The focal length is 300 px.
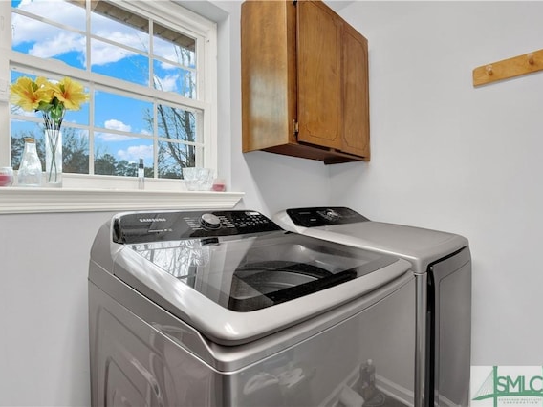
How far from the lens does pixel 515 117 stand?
1.51m

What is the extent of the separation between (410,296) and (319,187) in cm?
132

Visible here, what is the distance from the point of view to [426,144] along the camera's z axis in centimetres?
180

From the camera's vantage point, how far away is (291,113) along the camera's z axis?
1490mm

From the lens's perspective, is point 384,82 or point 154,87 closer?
point 154,87

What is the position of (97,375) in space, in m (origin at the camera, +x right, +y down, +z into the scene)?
(-0.58, 0.57, 0.97)

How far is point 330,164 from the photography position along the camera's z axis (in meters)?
2.29

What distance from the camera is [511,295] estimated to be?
4.95 ft

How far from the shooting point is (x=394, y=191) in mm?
1942

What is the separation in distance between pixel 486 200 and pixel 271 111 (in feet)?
3.95

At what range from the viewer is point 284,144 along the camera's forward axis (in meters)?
1.52

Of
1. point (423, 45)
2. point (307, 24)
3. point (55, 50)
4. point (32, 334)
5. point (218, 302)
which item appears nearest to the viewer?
point (218, 302)

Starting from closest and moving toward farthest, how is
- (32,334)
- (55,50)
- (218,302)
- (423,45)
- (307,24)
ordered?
1. (218,302)
2. (32,334)
3. (55,50)
4. (307,24)
5. (423,45)

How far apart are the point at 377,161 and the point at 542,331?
1.19 meters

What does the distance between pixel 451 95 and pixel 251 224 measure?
135cm

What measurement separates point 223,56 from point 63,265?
133 centimetres

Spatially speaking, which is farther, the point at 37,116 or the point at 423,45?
the point at 423,45

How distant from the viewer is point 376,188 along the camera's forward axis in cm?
203

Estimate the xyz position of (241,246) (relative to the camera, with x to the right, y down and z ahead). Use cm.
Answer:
(-11, 15, 107)

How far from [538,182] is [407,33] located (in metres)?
1.12

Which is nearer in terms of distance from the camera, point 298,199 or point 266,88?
point 266,88

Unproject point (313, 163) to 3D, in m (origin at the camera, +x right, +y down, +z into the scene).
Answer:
(0.30, -0.29, 2.20)

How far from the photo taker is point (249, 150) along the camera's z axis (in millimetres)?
1688
